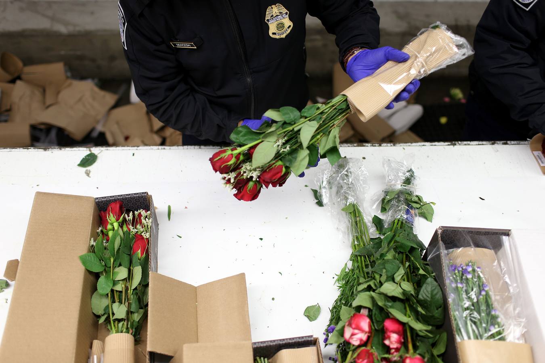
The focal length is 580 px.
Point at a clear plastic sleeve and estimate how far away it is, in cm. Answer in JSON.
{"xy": [403, 73], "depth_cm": 123.3}
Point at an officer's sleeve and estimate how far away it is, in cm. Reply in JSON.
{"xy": [171, 87], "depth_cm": 135.9}
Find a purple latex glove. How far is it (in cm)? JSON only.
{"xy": [375, 62], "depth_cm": 134.2}
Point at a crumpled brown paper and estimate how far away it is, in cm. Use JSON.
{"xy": [78, 108], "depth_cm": 208.5}
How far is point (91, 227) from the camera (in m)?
1.24
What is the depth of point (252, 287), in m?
1.28
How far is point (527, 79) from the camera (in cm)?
139.4
